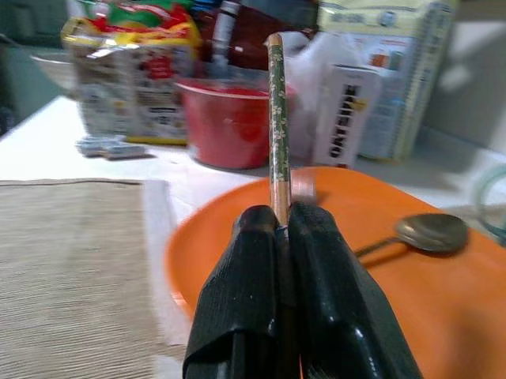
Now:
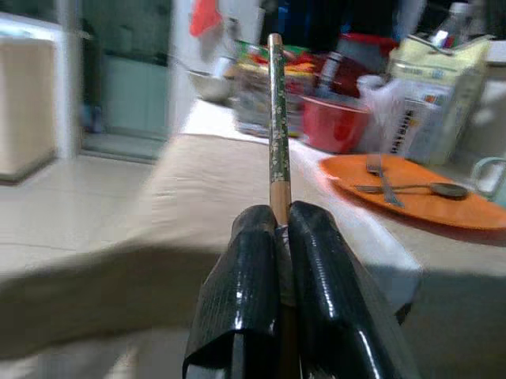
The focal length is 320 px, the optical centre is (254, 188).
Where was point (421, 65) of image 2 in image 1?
[360, 6]
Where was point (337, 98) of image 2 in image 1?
[241, 75]
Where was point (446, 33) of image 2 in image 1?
out of view
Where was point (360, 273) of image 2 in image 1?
on the gripper
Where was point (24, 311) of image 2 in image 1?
out of view
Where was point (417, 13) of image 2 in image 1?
out of view
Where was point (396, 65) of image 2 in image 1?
[323, 11]
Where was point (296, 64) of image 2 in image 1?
[168, 27]
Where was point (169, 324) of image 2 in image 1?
out of view
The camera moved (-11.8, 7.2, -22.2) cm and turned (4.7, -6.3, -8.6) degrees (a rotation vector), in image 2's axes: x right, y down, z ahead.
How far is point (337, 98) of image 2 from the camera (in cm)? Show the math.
Match in image 1: (241, 75)
Lens distortion: small
Corrected for the turn = (241, 75) rotated by (-4.7, 6.3, 8.6) degrees = (291, 105)
Disparity in x = 291 − 337 = -46 px
Pixels from centre = 291 − 254 = 37 px
Depth = (focal length × move right − pixels from centre × move ahead) / disparity = (320 × (-11.8) − 37 × (-22.2)) / (-46) = (-3776 − (-821.4)) / (-46) = -2954.6 / (-46) = 64.2 cm
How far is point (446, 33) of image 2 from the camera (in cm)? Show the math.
Match in image 1: out of view, so can't triangulate
Depth ≈ 61.5 cm
